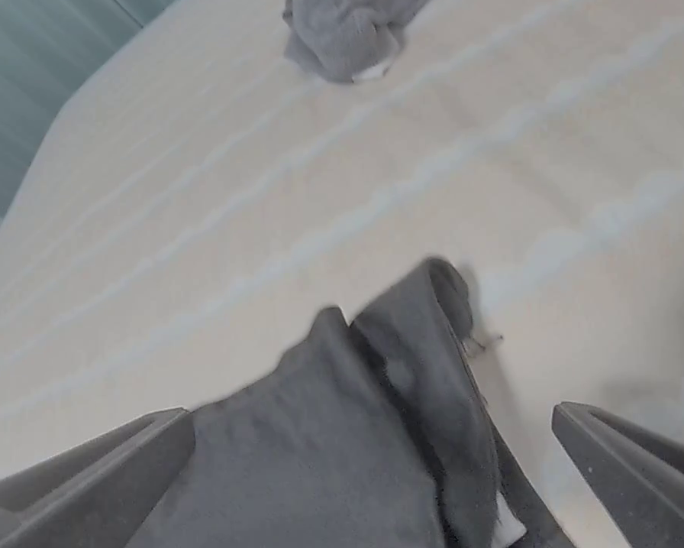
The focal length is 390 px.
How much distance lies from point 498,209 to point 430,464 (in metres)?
0.115

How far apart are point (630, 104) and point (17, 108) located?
7.078 feet

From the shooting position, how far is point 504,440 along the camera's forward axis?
0.457ft

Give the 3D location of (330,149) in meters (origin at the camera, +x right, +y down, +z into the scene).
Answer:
(-0.008, -0.083, 0.257)

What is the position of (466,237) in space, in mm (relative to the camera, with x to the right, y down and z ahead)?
(58, -16, 180)

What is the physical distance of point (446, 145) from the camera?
0.207m

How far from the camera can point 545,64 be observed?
0.192 meters

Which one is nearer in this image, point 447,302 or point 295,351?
point 447,302

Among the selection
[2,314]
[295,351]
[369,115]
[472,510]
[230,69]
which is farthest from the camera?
[2,314]

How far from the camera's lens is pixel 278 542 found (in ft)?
0.493

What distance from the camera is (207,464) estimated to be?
183mm

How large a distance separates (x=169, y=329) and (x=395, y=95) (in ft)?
0.741

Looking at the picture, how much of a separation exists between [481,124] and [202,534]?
0.829 ft

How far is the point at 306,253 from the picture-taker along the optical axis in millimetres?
230

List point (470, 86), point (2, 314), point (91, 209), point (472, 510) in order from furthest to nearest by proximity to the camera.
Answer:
point (2, 314)
point (91, 209)
point (470, 86)
point (472, 510)

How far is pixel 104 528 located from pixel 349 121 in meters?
0.254

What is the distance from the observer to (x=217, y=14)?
59.2 cm

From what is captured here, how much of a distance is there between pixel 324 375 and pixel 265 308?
7.5cm

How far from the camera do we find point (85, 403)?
29.5cm

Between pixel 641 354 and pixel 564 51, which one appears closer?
pixel 641 354

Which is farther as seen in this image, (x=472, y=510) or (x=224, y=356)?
(x=224, y=356)

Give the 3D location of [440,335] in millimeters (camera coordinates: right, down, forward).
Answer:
(36, 23, 141)

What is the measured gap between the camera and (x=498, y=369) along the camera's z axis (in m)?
0.151
